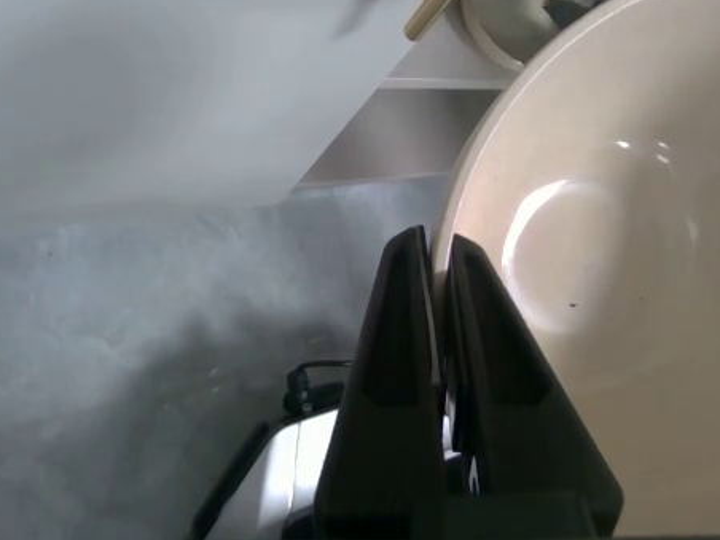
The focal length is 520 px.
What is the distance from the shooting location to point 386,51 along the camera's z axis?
0.34 metres

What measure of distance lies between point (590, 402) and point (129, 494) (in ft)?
2.25

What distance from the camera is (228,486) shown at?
1.793 ft

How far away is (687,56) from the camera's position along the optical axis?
13.1cm

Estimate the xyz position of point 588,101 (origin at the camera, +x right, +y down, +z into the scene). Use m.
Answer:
(0.064, -0.047, 0.141)

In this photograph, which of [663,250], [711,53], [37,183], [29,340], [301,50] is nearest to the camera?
[711,53]

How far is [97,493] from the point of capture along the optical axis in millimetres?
670

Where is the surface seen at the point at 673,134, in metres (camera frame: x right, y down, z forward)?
(0.096, -0.041, 0.152)

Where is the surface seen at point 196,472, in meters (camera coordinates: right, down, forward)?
(-0.225, 0.279, 0.726)

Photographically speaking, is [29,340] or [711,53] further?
[29,340]

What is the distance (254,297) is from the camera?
0.78 metres

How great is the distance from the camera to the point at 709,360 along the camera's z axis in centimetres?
15.9

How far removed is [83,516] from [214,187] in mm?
447

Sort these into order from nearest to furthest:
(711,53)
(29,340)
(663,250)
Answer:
(711,53) < (663,250) < (29,340)

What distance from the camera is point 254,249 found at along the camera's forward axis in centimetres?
78.7

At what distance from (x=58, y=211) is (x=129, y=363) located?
0.24m

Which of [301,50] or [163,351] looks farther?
[163,351]

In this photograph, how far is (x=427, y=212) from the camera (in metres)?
0.91

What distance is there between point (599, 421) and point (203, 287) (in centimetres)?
66.2

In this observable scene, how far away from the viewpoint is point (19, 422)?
64.9cm

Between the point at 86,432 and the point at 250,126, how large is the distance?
481mm

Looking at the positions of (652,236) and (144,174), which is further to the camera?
(144,174)

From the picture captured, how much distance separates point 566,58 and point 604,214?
6.2cm
